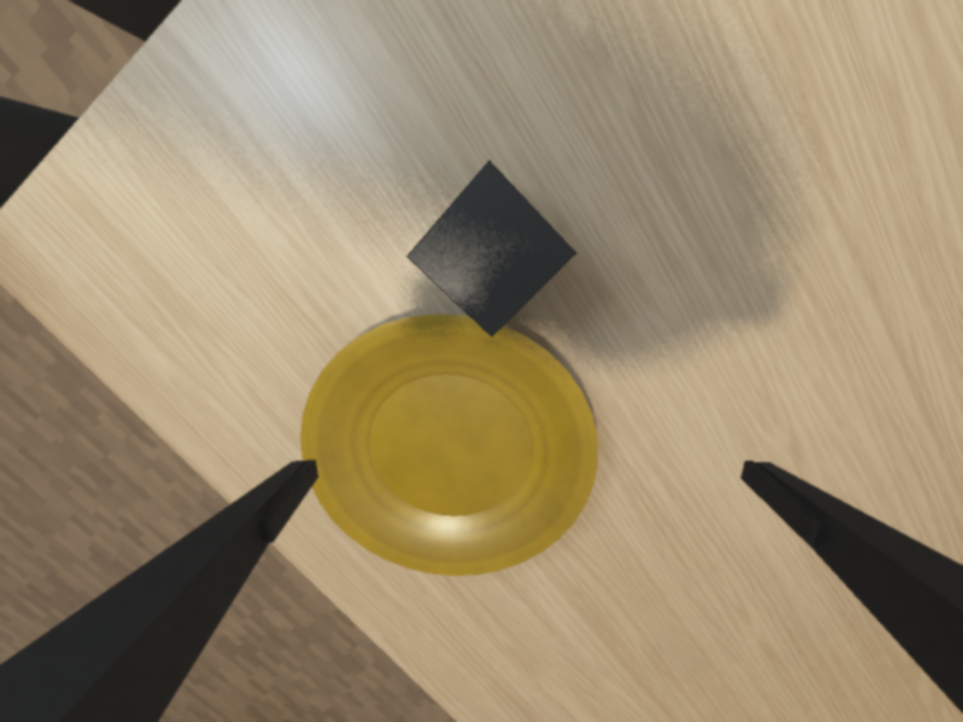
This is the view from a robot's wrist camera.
The left/right displacement of the plate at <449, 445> relative to the tool tip is 3.4 centimetres to the left.
The forward offset of the plate from the gripper's fingertips along the approach axis is 12.7 centimetres.
Among point <100, 268> and the block, the end effector's fingertips are closer to the block.
From the current fingertip position, point <253, 248> is reached by moving 14.0 centimetres to the left, 4.9 centimetres up and 13.5 centimetres forward.
